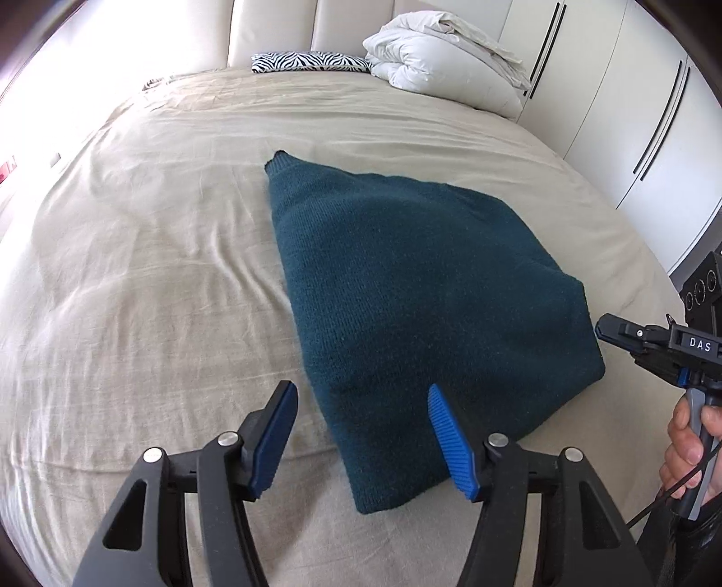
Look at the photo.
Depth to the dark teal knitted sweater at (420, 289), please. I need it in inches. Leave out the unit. 5.8
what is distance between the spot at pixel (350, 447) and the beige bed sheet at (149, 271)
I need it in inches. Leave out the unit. 7.4
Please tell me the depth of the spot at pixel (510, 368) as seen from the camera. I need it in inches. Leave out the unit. 5.8
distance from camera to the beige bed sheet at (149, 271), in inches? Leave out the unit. 6.4
